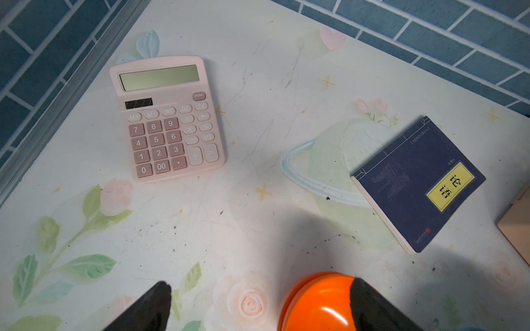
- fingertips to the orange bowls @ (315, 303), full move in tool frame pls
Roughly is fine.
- 6cm to the right, 12cm down and 6cm forward to get there.
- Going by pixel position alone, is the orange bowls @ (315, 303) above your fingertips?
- No.
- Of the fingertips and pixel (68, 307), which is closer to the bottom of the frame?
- Pixel (68, 307) is closer to the bottom edge than the fingertips.
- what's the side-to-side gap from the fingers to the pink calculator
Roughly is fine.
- 12cm to the left to line up with the pink calculator.
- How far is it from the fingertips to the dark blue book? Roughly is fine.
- Approximately 31cm.
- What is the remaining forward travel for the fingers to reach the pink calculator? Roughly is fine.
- Roughly 19cm ahead of the tips.
